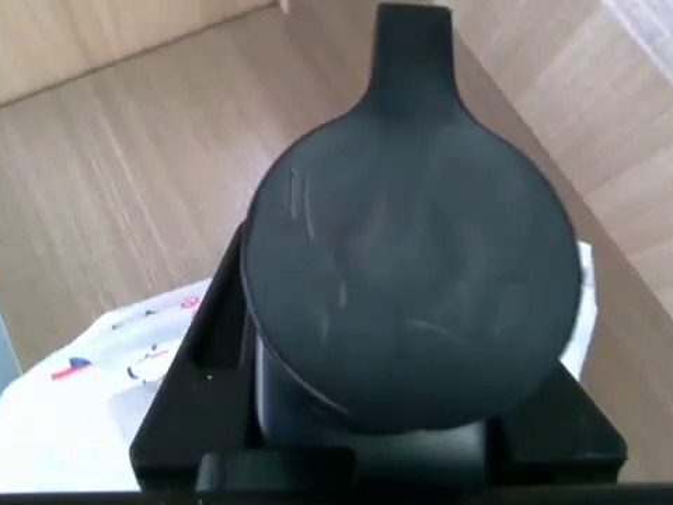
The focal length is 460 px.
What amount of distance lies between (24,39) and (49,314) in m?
0.216

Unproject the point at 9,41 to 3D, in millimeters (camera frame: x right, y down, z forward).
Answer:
(-252, -163, 333)

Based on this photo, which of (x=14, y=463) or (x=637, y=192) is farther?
(x=637, y=192)

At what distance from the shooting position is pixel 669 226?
364 millimetres

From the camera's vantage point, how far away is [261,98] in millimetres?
411

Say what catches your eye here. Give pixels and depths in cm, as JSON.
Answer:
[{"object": "bag", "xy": [112, 379], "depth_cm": 20.4}]

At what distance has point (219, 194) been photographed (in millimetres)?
378

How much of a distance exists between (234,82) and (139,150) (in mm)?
107

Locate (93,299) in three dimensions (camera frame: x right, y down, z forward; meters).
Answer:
(-0.187, 0.036, 0.339)

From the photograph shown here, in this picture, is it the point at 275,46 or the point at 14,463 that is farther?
the point at 275,46

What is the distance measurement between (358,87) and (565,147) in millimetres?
189

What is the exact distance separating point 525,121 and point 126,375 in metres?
0.399

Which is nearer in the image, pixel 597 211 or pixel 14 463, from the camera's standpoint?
pixel 14 463

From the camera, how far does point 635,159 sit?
1.190 ft

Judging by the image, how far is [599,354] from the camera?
15.07 inches

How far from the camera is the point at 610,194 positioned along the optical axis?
1.297 ft

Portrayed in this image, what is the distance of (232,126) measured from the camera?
39.9 cm

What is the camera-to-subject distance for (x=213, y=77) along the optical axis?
1.349 ft
